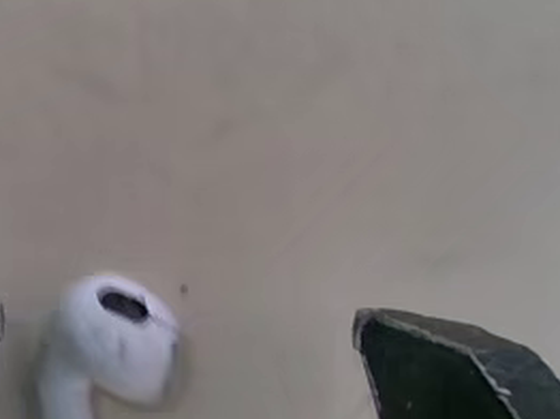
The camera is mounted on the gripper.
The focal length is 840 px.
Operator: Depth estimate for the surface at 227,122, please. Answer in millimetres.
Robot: ~112 millimetres
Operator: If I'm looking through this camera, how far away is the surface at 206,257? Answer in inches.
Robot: ~4 inches
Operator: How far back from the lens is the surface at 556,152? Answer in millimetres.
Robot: ~119 millimetres
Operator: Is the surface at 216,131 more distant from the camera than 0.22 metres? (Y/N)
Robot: N
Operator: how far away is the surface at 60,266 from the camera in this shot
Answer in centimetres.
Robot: ~10 centimetres
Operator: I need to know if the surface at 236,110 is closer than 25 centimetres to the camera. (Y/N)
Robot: Y
